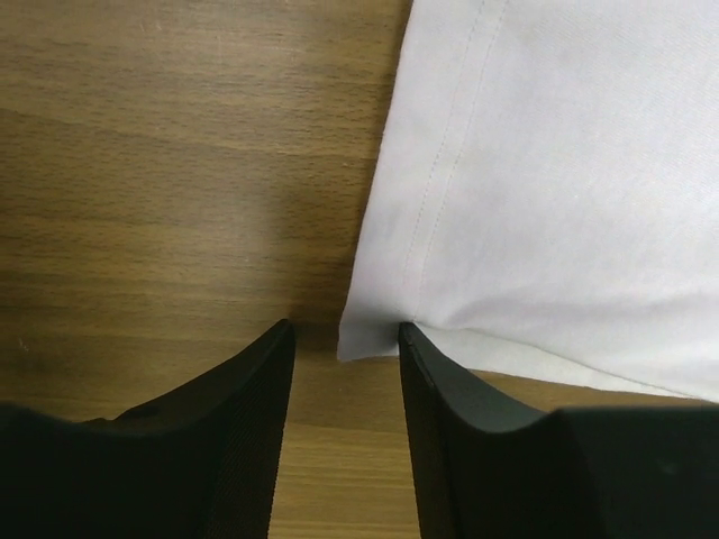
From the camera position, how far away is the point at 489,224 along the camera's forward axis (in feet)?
0.450

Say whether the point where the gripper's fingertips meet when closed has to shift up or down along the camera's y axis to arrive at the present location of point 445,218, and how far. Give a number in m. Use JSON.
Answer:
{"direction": "up", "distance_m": 0.036}

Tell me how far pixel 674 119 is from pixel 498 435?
125mm

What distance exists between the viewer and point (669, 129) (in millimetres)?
124

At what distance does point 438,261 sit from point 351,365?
50 millimetres

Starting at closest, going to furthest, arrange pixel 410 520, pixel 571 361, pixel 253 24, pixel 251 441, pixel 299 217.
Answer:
pixel 251 441
pixel 253 24
pixel 299 217
pixel 571 361
pixel 410 520

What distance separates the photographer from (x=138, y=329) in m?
0.153

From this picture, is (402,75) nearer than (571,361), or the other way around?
(402,75)

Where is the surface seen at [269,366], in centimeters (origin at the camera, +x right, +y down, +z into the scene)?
(-2.3, 2.2, 10.6)

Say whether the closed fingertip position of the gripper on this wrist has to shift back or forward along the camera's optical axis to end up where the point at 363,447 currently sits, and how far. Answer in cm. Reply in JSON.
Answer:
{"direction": "forward", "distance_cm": 2.8}

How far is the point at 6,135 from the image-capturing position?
0.125 metres

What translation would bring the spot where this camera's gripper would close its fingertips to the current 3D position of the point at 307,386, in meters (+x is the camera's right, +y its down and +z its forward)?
(-0.014, 0.023, 0.015)

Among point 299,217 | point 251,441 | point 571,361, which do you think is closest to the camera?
point 251,441

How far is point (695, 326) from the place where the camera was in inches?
5.91

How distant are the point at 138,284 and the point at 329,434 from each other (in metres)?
0.090

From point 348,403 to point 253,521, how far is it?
80 millimetres

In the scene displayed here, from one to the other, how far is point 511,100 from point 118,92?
0.359 feet

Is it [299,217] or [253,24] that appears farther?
[299,217]

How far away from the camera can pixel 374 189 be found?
133 millimetres

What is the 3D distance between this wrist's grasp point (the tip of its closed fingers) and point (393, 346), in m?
0.020

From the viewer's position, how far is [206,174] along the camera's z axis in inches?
5.15

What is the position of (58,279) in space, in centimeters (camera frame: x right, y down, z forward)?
(-10.1, 0.1, 14.5)

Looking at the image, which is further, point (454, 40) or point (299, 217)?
point (299, 217)

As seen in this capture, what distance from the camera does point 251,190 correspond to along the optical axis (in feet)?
0.436

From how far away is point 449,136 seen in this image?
4.96 inches

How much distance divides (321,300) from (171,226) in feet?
0.175

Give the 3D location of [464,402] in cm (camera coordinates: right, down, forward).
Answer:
(1.8, 2.3, 7.9)
